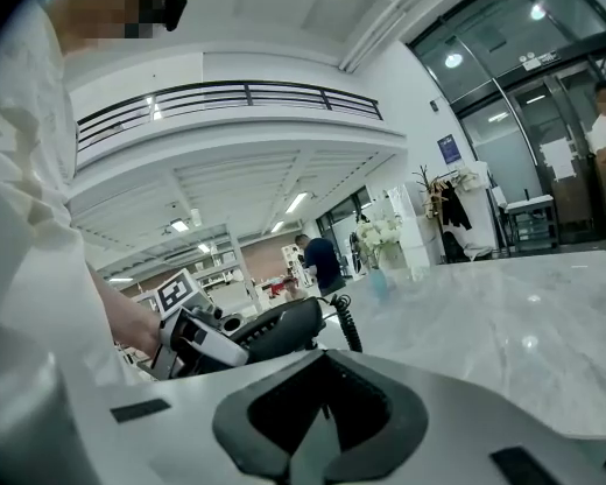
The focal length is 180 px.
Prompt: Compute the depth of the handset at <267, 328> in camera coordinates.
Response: 0.19 m

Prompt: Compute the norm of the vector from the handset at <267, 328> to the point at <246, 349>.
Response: 0.04 m

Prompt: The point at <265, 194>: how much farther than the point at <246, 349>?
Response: 3.36 m

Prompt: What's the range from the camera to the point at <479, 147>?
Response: 1.81 m

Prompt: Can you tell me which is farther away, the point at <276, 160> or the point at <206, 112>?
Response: The point at <276, 160>

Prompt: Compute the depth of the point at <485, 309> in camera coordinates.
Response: 0.24 m

